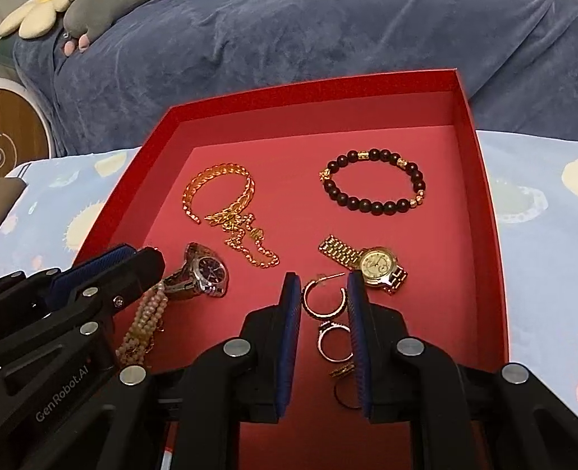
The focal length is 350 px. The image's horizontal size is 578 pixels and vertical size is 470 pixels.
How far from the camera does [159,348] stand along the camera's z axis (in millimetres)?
199

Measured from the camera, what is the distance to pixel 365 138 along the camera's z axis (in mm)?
247

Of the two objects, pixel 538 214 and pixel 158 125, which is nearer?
pixel 538 214

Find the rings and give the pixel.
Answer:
(336, 342)

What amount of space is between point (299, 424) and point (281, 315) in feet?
0.286

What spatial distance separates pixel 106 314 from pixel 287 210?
0.463 ft

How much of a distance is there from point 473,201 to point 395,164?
0.068 metres

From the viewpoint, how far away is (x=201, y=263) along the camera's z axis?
207 millimetres

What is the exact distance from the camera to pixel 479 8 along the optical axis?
43.4 cm

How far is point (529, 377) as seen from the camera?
61 mm

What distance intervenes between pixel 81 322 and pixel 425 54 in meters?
0.629

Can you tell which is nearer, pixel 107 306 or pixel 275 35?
pixel 107 306

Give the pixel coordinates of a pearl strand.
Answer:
(146,320)

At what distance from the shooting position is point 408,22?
49.7cm

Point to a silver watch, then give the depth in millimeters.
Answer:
[201, 273], 202 millimeters

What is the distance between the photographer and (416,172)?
0.206 meters

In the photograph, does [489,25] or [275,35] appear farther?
[275,35]

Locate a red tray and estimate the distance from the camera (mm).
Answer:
(487, 221), 131 mm

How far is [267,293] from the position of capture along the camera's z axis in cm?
20.1

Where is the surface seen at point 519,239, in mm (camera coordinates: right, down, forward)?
(131, 6, 167)

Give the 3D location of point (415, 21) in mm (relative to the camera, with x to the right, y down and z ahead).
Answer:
(218, -371, 492)
